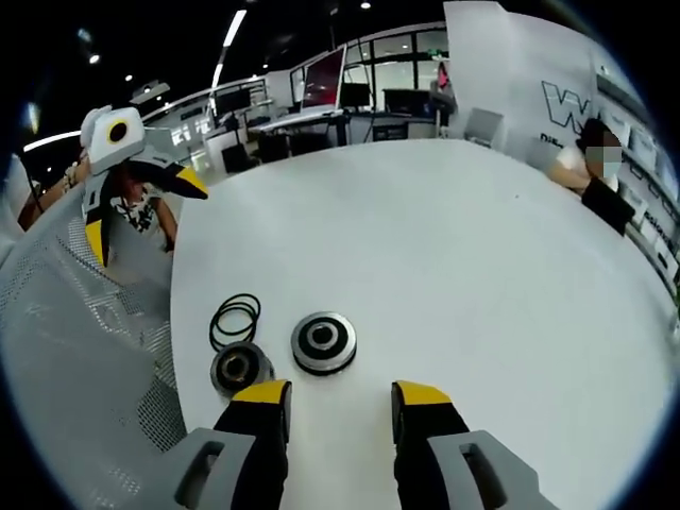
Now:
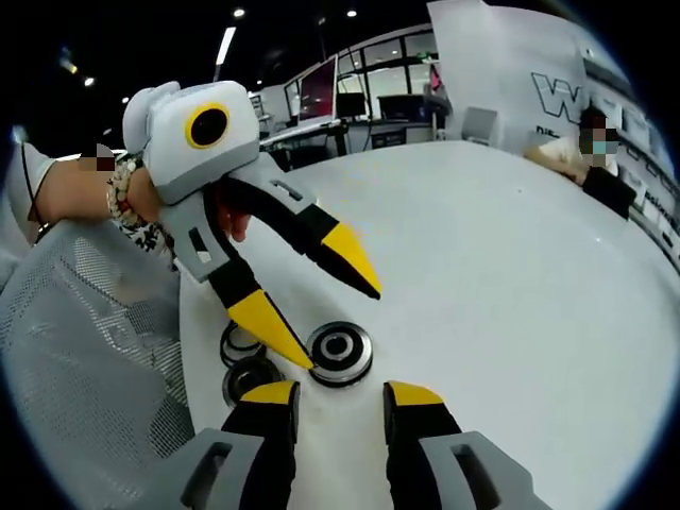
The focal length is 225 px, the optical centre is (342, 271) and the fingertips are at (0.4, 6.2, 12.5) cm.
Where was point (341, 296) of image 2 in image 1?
[329, 286]
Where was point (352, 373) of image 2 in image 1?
[335, 362]
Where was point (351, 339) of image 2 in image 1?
[336, 329]
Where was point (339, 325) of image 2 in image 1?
[325, 315]
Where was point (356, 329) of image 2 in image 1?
[341, 320]
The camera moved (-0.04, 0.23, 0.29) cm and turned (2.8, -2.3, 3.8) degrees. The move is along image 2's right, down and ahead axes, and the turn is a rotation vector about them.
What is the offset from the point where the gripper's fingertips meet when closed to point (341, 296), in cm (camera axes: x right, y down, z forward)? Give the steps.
Match in image 1: (329, 286)
Lens distortion: small
Without the rotation = (329, 286) rotated by (-2.8, 2.3, -3.8) degrees = (339, 298)
Shift in x = 339 - 341 = -2 px, too small to triangulate
Estimated depth ≈ 19.0 cm
Right of the camera = (x - centre x) * depth / focal length = (341 - 342) * 19.0 / 225 = -0.1 cm
Down from the camera = (y - centre y) * depth / focal length = (296 - 271) * 19.0 / 225 = 2.1 cm
Offset = (right, down, depth) - fingertips = (-0.1, 2.1, 19.0) - (0.4, 6.2, 12.5) = (-0.5, -4.1, 6.5) cm
If I closed now, would that point be between the fingertips? no
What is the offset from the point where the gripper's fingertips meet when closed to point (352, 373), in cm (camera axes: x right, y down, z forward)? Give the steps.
Match in image 1: (335, 362)
Lens distortion: small
Without the rotation = (335, 362) rotated by (-2.8, 2.3, -3.8) degrees = (351, 375)
Shift in y = 375 - 373 = 2 px, too small to triangulate
Estimated depth ≈ 12.1 cm
Right of the camera ≈ 0.6 cm
Down from the camera ≈ 5.9 cm
Offset = (right, down, depth) - fingertips = (0.6, 5.9, 12.1) - (0.4, 6.2, 12.5) = (0.2, -0.3, -0.4) cm
If I closed now, would that point be between the fingertips? yes
